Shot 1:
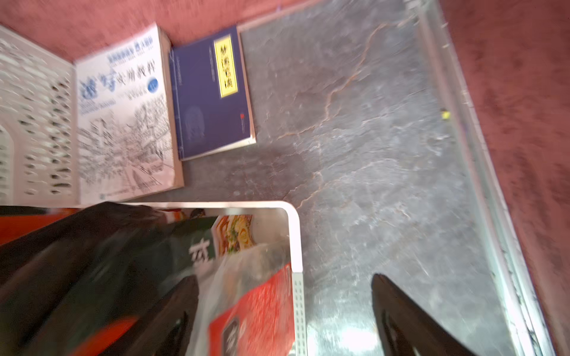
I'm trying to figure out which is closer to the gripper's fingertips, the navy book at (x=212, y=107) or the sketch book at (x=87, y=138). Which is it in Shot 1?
the navy book
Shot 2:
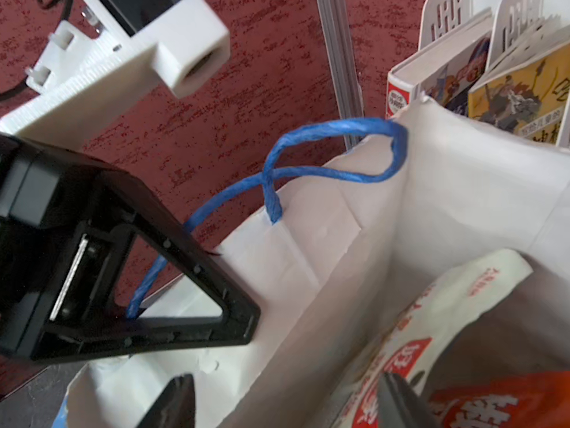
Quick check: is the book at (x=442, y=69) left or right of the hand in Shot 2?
right
